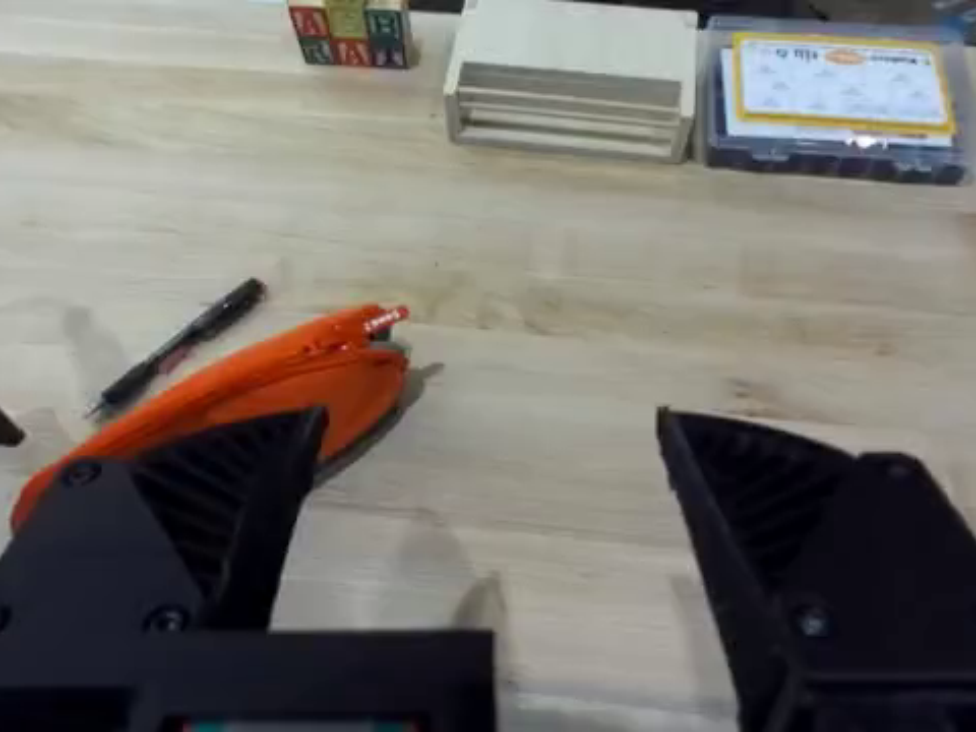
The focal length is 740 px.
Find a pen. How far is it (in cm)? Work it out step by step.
Position in the image: (242, 297)
Opposite edges: (89, 417), (261, 284)
Apparent size = sqrt((261 - 89)^2 + (417 - 284)^2) = 217 px
Real size: about 14.3 cm
Depth = focal length * real size / apparent size = 740 * 14.3 / 217 = 48.8 cm
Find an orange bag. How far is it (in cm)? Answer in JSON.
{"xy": [324, 364], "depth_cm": 41.3}
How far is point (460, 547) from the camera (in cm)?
45.1
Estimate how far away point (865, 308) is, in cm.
51.9
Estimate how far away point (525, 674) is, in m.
0.419
